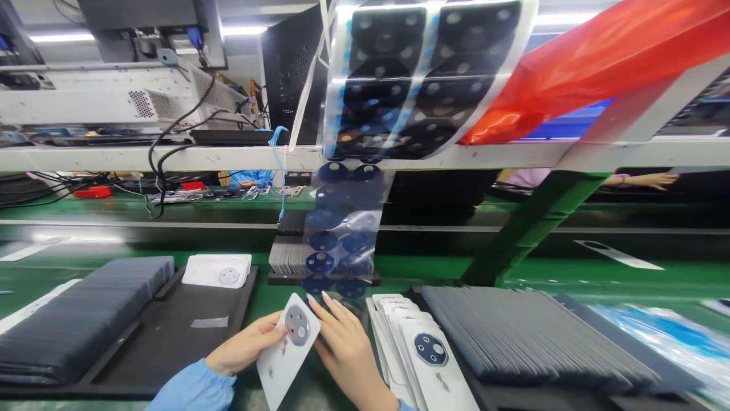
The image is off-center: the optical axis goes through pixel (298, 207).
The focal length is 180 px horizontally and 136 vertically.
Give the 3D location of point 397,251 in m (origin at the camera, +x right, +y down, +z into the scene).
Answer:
(0.464, 0.271, 0.855)

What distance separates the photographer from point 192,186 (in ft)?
4.302

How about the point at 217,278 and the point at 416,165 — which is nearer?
the point at 416,165

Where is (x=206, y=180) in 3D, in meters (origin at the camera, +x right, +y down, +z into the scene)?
(-0.796, -0.312, 1.594)

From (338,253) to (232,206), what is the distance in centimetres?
95.5

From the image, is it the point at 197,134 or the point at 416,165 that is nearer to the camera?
the point at 416,165

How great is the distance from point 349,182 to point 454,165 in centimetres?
19.1

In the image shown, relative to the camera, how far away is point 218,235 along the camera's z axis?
849 mm

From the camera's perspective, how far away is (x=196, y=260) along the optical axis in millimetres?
536

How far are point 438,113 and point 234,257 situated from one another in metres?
0.575

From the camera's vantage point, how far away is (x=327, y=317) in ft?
0.925

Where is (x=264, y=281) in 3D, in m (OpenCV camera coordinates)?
(-0.094, 0.274, 0.513)

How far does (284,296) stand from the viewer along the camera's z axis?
494mm

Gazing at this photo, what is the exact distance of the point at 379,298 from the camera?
1.386ft

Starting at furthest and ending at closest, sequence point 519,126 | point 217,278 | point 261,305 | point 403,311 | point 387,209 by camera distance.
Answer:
point 387,209
point 217,278
point 261,305
point 403,311
point 519,126

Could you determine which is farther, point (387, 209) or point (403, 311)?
point (387, 209)

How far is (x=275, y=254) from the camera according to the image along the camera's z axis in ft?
1.707

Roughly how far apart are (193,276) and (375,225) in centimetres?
51.7

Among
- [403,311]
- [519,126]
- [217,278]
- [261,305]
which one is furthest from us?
[217,278]

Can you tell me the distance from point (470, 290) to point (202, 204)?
49.35 inches

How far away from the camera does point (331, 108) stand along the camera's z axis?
0.528 ft

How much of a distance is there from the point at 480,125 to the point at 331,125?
274 mm

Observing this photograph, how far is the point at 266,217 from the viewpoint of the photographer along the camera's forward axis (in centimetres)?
129.9
